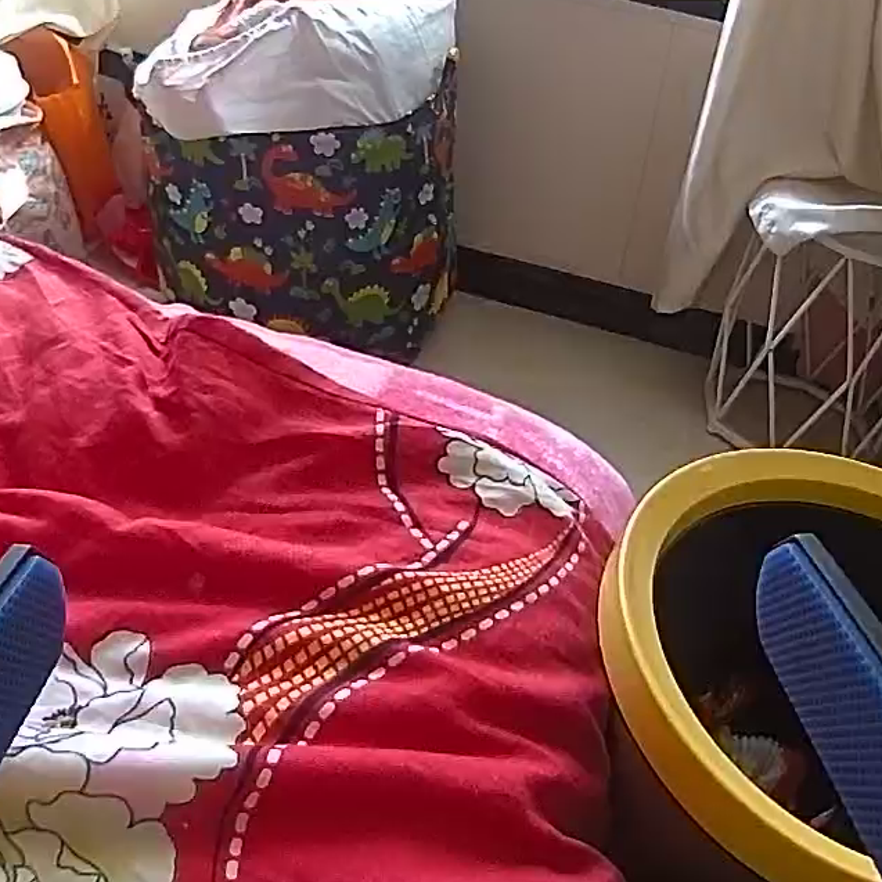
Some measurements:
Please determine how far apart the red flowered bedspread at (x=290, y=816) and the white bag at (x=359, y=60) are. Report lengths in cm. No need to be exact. 110 centimeters
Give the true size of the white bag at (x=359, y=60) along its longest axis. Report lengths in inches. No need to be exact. 20 inches
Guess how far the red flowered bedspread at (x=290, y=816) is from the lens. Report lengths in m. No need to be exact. 0.23 meters
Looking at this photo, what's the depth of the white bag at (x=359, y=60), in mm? 1191 millimeters
